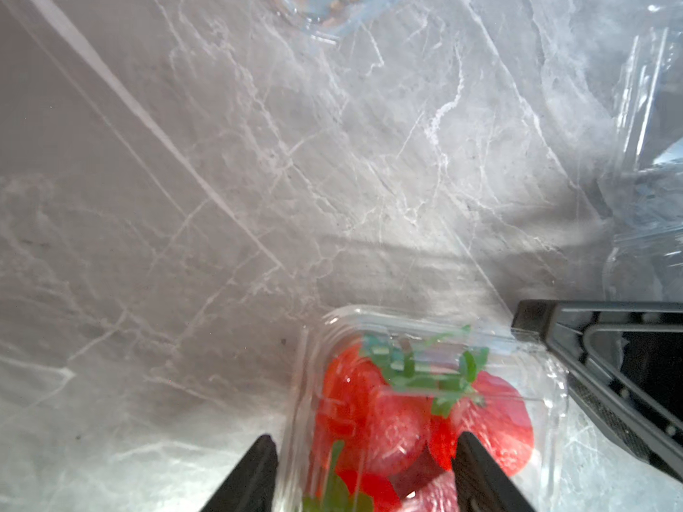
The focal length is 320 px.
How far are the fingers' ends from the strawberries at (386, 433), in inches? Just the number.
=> 0.4
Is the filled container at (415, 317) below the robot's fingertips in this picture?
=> no
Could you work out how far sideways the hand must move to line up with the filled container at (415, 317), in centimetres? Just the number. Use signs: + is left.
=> -2.0
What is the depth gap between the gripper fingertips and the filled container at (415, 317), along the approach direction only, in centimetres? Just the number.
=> 5.4
